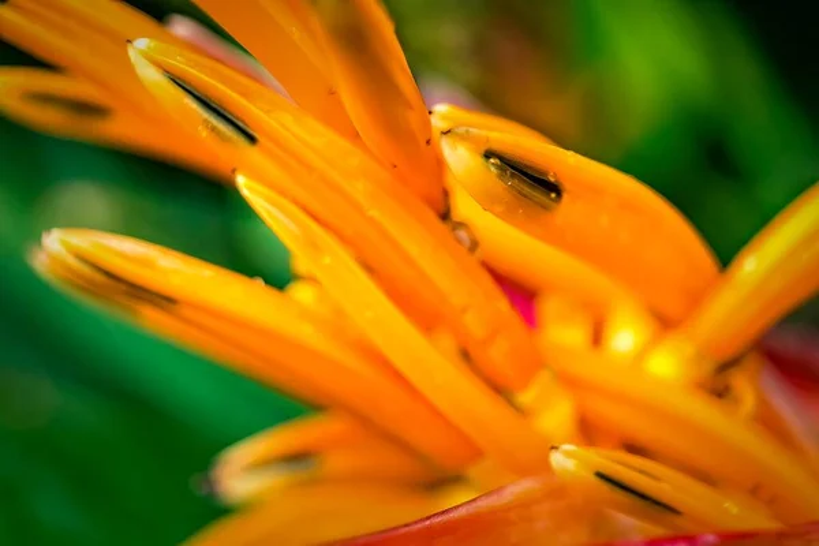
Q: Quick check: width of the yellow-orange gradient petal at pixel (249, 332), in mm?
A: 5 mm
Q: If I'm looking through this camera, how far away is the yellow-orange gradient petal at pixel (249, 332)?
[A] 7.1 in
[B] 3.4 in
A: B
